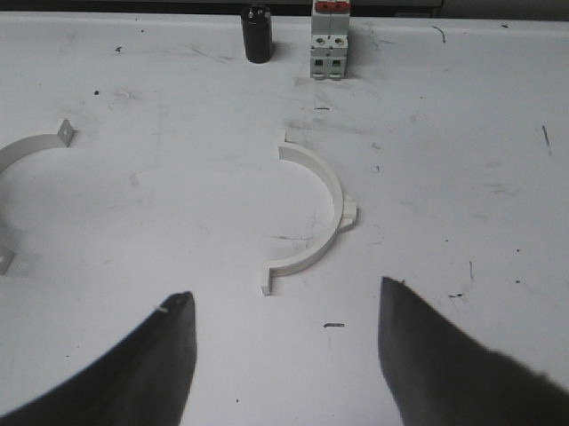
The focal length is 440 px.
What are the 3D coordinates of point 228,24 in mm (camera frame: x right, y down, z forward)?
(-62, -205, 506)

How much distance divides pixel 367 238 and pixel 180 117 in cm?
22.1

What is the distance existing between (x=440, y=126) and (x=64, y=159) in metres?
0.361

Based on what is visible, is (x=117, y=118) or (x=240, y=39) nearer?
(x=117, y=118)

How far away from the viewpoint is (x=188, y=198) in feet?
1.296

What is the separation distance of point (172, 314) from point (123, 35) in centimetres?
48.5

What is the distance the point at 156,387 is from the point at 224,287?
0.886 feet

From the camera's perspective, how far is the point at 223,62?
0.477m

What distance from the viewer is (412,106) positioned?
43.7 centimetres

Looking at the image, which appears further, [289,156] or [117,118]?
[117,118]

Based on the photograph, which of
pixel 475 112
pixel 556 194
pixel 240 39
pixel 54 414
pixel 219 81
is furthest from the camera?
pixel 240 39

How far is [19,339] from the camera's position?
13.30 inches

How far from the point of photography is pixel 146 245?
1.225 ft

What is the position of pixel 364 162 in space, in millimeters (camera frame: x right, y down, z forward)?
(76, -37, 407)

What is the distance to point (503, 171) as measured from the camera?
1.298 feet

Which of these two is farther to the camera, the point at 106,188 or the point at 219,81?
the point at 219,81

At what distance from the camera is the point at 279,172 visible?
0.406 meters

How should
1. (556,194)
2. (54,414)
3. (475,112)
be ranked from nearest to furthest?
(54,414) → (556,194) → (475,112)

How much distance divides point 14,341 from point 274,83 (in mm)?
327

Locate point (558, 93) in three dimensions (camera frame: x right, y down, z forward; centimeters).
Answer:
(27.4, -10.8, 43.7)

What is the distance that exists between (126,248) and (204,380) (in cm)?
12.9

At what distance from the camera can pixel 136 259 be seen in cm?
36.7

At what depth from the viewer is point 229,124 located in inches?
17.12
